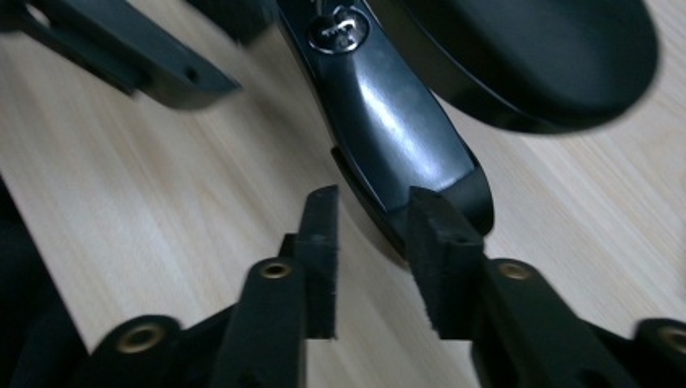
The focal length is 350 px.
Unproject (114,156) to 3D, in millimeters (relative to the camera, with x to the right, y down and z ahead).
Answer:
(-99, -16, 152)

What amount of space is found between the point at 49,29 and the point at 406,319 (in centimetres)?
13.7

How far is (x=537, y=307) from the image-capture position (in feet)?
0.189

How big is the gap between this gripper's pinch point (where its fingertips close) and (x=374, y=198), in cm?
2.4

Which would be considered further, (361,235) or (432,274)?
(361,235)

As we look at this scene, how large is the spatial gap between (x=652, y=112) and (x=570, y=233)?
3.12 inches

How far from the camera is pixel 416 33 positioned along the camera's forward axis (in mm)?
67

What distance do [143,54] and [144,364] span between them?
0.052m

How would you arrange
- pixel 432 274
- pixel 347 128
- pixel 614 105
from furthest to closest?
pixel 347 128 → pixel 432 274 → pixel 614 105

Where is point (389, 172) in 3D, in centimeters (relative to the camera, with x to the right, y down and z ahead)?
(1.8, -0.8, 13.8)

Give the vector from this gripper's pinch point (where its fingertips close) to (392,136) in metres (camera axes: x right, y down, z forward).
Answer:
(0.011, -0.030, 0.030)

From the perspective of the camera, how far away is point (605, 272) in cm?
14.6

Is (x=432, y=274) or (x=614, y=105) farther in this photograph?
(x=432, y=274)

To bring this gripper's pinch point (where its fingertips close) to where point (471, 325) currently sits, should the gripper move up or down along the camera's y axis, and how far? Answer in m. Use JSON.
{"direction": "down", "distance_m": 0.021}

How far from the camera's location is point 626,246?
0.149m

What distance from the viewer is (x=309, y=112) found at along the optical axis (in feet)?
0.530

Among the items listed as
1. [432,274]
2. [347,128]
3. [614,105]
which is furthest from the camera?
[347,128]

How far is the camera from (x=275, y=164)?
0.154 meters

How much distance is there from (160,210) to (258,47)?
0.089m

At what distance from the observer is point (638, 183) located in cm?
15.8

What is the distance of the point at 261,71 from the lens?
167 millimetres

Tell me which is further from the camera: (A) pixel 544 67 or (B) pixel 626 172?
(B) pixel 626 172

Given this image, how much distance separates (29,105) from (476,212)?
199 mm

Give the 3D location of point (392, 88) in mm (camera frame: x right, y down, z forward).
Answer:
(21, -45, 148)

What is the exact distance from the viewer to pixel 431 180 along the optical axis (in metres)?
0.137

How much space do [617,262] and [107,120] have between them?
23.0 centimetres

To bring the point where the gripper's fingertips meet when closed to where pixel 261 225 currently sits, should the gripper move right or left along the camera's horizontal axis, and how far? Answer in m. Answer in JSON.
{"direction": "left", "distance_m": 0.042}
